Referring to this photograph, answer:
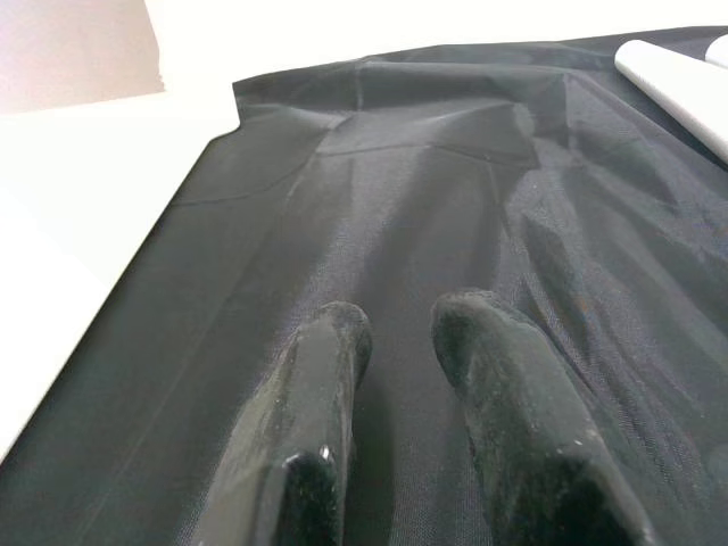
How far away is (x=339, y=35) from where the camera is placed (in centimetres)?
45.1

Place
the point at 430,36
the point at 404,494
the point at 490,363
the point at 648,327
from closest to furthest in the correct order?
1. the point at 490,363
2. the point at 404,494
3. the point at 648,327
4. the point at 430,36

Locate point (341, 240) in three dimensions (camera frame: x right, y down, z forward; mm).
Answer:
(-10, -11, 186)

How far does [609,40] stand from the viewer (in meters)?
0.428

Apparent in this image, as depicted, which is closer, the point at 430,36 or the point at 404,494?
the point at 404,494

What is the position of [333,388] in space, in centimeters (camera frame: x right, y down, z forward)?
(-0.5, 1.7, 6.5)

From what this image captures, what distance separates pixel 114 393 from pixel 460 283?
4.57 inches

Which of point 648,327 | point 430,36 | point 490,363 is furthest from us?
point 430,36

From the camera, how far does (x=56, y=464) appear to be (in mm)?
119

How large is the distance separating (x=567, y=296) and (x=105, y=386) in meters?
0.150

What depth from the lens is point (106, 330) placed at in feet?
0.505

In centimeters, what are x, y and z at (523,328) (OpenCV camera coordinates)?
(2.6, 1.0, 7.5)

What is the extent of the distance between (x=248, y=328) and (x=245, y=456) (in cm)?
9.8

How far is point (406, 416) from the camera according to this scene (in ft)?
0.372

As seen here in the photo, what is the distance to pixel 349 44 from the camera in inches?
17.82

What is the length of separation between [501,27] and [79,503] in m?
0.475

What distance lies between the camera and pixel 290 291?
16.7cm

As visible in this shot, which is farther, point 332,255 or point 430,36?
point 430,36

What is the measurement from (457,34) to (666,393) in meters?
0.410

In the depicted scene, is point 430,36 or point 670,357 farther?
point 430,36

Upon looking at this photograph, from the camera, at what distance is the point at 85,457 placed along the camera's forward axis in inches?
4.71

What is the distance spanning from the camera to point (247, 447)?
0.060 m

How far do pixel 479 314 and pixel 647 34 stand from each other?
47.1 cm
